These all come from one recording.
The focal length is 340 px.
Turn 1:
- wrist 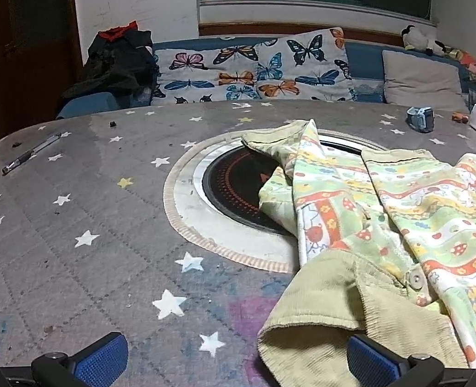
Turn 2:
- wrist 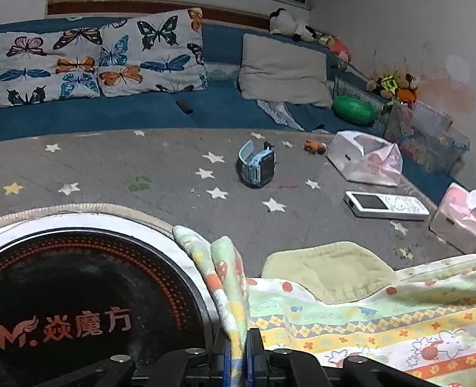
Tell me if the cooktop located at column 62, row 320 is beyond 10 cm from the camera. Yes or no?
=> Yes
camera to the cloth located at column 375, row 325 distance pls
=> Roughly 20.9 cm
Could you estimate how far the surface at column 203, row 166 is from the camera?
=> Roughly 47.3 cm
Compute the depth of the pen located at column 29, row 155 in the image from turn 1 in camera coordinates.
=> Roughly 49.8 cm
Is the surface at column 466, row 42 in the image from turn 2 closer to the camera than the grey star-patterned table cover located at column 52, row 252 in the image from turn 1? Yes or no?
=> No
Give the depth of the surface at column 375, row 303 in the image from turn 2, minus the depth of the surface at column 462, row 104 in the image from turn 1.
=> -166.3 cm
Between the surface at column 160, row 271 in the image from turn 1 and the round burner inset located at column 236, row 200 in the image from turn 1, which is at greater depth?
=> The round burner inset located at column 236, row 200 in the image from turn 1
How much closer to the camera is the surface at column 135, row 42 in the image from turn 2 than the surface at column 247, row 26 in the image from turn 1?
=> 59.7 cm
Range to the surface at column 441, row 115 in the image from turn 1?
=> Roughly 66.5 cm
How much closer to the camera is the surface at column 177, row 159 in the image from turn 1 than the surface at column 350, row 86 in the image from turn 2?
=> 171.2 cm
